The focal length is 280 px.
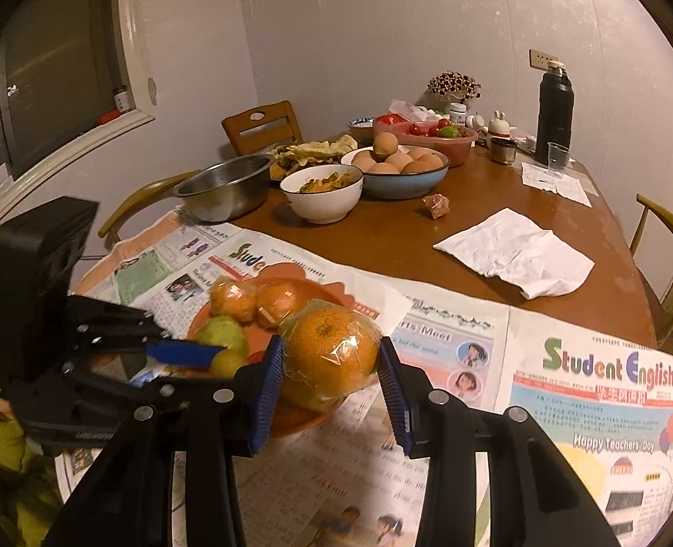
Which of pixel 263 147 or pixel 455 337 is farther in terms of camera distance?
pixel 263 147

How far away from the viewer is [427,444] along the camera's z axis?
64 mm

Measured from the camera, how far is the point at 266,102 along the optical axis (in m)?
1.238

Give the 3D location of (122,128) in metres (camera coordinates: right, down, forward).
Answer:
(-0.828, -0.569, 0.716)

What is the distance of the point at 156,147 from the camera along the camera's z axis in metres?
0.887

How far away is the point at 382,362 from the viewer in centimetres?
10.6

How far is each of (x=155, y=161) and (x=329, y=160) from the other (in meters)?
0.871

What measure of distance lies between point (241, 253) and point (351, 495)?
292 mm

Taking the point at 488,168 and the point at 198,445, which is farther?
the point at 488,168

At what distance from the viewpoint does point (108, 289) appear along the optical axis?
1.063 feet

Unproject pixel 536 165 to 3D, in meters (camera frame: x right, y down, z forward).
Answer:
(0.513, -0.277, 0.528)

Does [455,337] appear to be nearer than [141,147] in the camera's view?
Yes

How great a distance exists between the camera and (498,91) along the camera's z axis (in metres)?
0.733

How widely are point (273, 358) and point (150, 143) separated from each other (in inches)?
47.35

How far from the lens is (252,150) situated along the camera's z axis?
108.7 cm

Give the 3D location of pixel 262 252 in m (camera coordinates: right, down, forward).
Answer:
(-0.089, -0.025, 0.325)

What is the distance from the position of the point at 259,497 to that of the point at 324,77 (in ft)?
4.519

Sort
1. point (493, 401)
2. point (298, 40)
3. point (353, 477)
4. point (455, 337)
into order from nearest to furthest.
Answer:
point (353, 477) < point (493, 401) < point (455, 337) < point (298, 40)

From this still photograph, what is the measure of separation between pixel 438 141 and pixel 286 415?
50.6 centimetres

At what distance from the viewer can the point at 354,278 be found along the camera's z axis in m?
0.266

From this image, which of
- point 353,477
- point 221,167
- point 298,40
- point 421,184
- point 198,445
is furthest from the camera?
point 298,40

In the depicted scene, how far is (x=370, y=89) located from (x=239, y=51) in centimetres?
73.7

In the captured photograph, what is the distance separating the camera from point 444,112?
2.814ft
